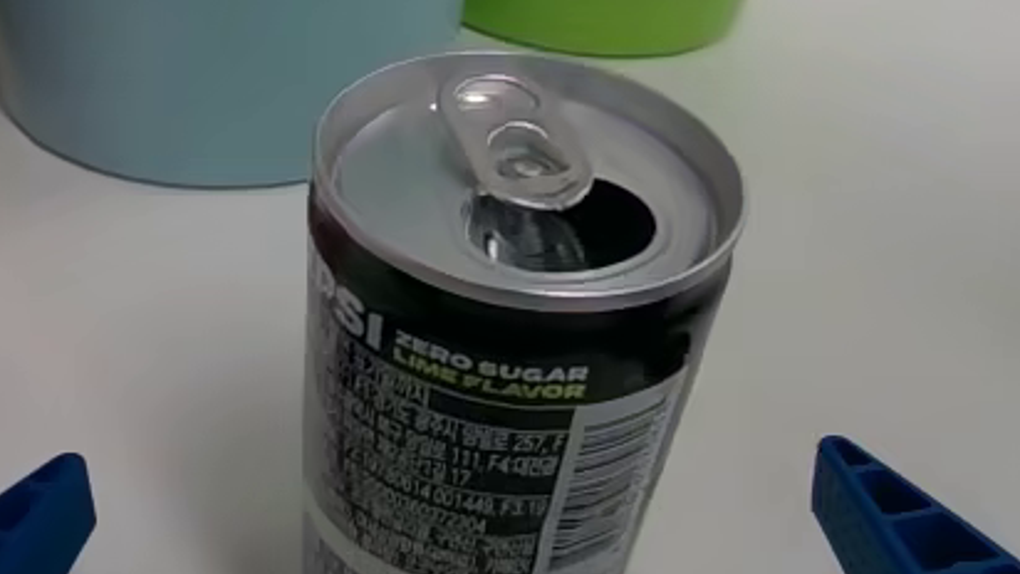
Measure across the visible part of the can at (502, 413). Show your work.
Actual size ≈ 4.8 cm
Endpoints: (305, 390), (674, 434)
Apparent size = √((674 - 305)² + (434 - 390)²) = 372 px
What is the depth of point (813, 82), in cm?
37.7
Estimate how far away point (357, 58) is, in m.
0.27
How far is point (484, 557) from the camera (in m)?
0.12
